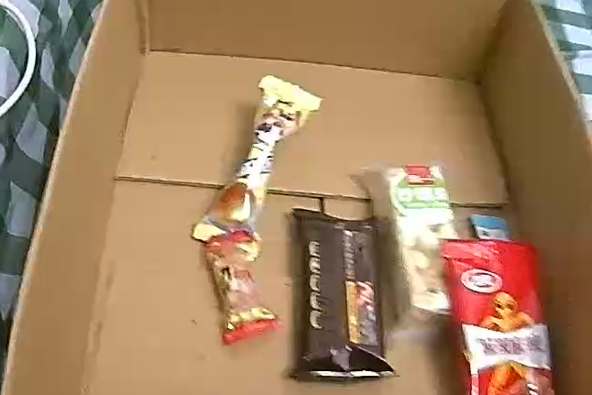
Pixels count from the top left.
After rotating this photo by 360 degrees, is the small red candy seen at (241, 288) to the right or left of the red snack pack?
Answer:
left
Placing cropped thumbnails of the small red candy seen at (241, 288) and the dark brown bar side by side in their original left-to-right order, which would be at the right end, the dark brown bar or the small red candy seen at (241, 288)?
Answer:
the dark brown bar
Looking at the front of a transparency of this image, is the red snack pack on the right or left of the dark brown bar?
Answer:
right
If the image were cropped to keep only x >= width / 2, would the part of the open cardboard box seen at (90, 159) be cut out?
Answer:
yes
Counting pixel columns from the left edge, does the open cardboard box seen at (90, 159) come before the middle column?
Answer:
yes
